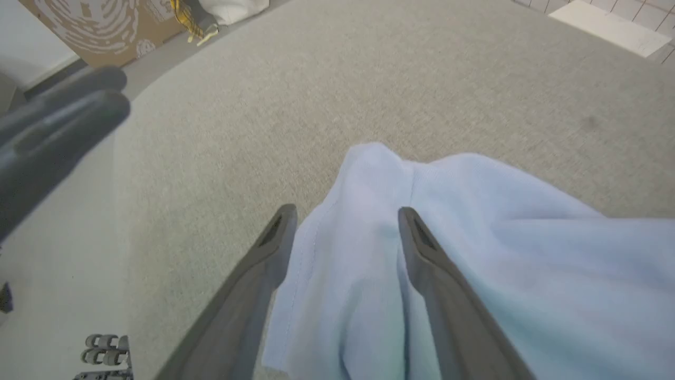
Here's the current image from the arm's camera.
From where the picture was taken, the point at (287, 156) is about 0.213 meters away.
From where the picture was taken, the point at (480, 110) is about 0.190 meters away.
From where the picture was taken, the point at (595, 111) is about 0.171 meters away.
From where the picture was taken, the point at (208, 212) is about 0.212 meters away.
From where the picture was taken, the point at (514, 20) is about 0.242 meters away.
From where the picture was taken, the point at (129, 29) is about 1.167 meters away.
